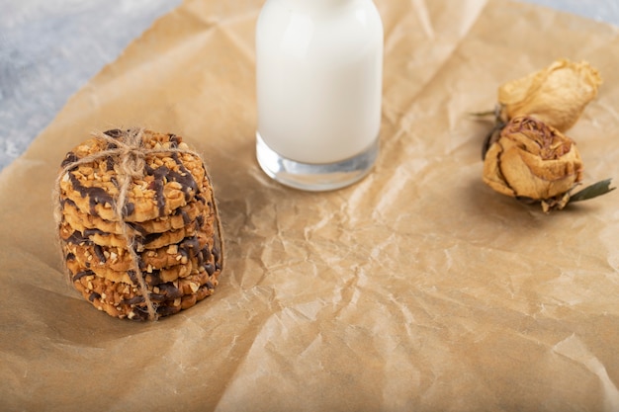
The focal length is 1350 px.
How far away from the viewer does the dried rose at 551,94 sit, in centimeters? Looks like 63.7 cm.
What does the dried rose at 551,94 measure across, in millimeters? Close to 30 mm.
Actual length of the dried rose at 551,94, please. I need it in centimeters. 5.0 cm, roughly.
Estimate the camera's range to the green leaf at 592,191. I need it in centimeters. Its depth is about 60.0 cm.
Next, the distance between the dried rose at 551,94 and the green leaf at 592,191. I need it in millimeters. 60 mm
